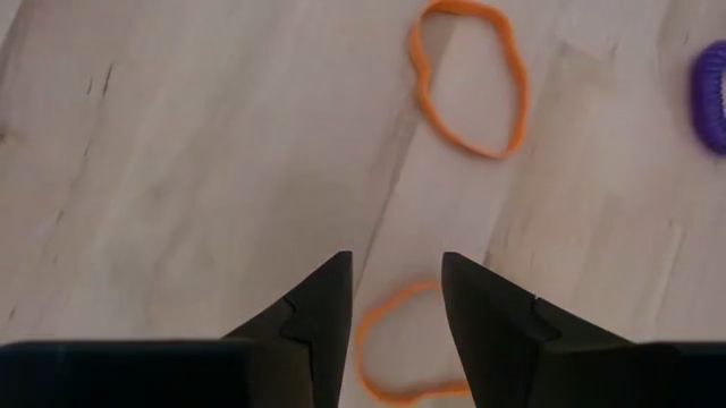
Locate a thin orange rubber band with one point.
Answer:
(390, 357)

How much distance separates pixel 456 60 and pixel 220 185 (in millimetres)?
103

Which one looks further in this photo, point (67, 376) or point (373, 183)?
point (373, 183)

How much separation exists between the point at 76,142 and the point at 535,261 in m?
0.18

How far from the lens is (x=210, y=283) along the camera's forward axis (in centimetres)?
13.0

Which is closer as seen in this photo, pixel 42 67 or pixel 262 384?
pixel 262 384

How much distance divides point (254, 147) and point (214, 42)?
0.131 feet

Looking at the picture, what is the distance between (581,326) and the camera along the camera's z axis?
0.06 m

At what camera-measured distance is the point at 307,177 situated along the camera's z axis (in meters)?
0.14

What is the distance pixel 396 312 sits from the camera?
143 mm

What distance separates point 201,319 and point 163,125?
0.07 m

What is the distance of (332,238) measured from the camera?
0.454ft

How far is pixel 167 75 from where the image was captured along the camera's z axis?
0.417ft

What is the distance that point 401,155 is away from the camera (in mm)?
143

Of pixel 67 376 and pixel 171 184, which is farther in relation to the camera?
pixel 171 184

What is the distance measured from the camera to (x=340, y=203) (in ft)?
0.46

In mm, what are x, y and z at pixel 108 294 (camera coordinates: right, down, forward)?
(-88, 30, 124)

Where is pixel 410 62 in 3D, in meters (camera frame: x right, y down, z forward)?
(0.017, -0.057, 0.144)
